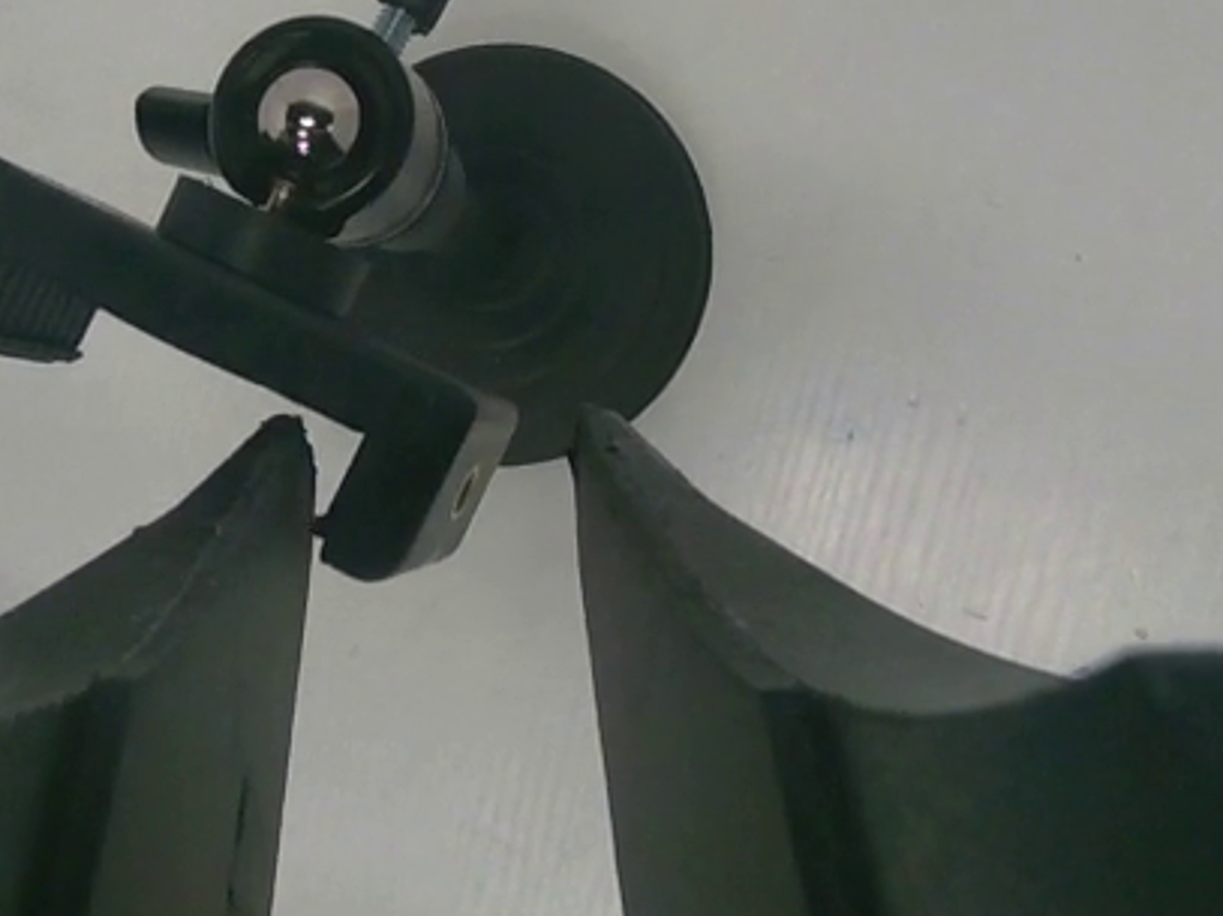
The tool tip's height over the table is 0.166 metres.
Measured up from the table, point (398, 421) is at 0.184 metres.
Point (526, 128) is 0.016 metres above the table.
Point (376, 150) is 0.172 metres above the table.
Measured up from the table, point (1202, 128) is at 0.000 metres.
